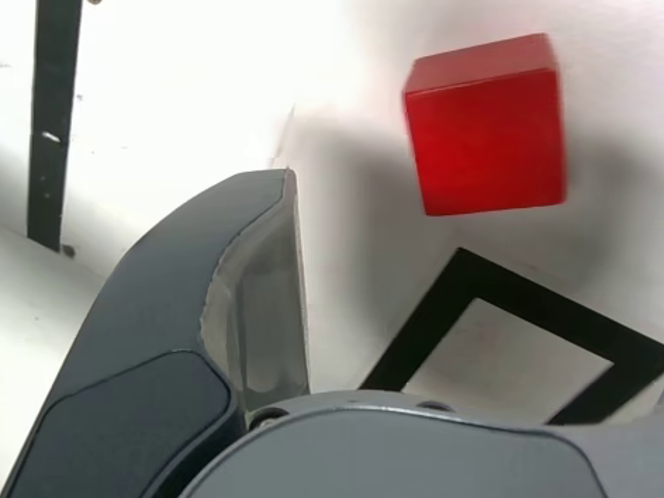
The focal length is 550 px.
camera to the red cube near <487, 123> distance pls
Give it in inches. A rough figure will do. Approx. 6 inches
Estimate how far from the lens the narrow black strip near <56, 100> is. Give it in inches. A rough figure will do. Approx. 9 inches
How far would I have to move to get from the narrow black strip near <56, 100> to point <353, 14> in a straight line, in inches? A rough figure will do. Approx. 5 inches
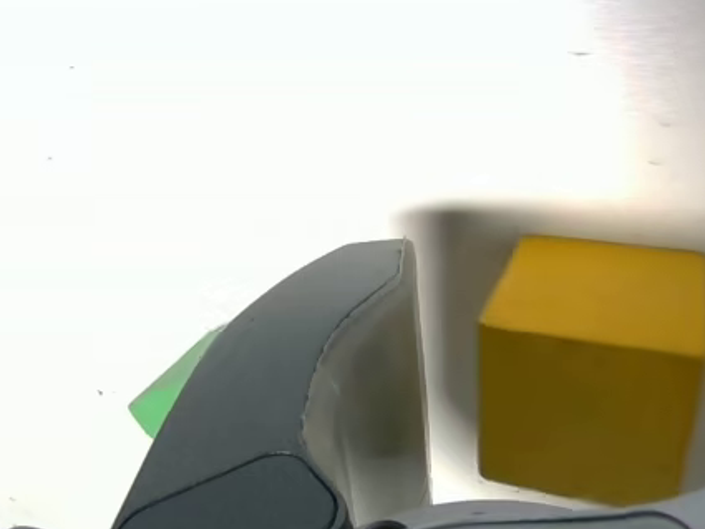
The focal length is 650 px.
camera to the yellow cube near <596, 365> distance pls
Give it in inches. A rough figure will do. Approx. 4 inches
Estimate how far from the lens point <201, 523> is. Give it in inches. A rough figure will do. Approx. 3 inches
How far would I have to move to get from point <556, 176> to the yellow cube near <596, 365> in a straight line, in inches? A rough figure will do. Approx. 2 inches
